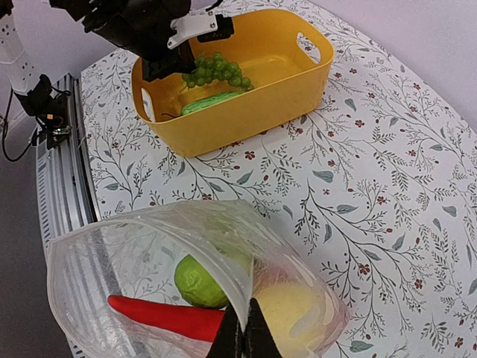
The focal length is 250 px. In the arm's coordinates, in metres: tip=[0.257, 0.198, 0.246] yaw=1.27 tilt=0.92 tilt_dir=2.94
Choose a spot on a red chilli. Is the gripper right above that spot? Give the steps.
Red chilli: pixel (164, 315)
Where the gripper would land: (266, 299)
Offset right in the picture ≈ -0.053 m
Offset up in the picture ≈ -0.008 m
Picture right, in the arm's axes = (cos(yaw), sin(yaw)) = (cos(1.27), sin(1.27)) = (0.296, 0.955)
Picture up, in the arm's axes = (-sin(yaw), cos(yaw)) = (-0.955, 0.296)
Move = offset right × picture right + offset up × picture up = -0.053 × (0.296, 0.955) + (-0.008) × (-0.955, 0.296) = (-0.008, -0.053) m
New position = tip + move = (0.257, 0.198) + (-0.008, -0.053) = (0.249, 0.145) m
Distance to move = √((-0.008)² + (-0.053)²) = 0.054 m
Lined up (within 0.02 m)? 0.054 ≥ 0.02, so no
